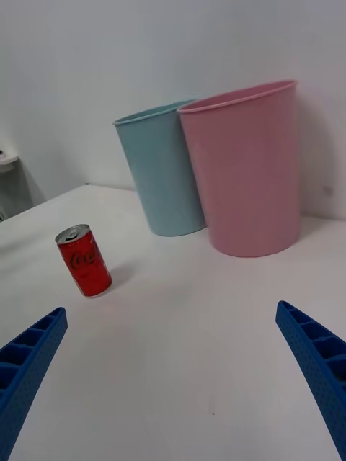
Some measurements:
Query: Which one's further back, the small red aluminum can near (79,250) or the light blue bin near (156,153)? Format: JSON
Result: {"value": "light blue bin"}
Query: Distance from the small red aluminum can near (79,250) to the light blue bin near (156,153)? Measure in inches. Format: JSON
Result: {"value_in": 8}
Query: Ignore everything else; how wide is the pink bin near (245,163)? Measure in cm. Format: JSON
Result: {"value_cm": 14}
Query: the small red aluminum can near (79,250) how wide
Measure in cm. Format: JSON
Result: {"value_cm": 5}
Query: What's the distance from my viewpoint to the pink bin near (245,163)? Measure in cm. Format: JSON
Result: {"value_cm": 36}
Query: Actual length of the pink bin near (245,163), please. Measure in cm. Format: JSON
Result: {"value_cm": 27}
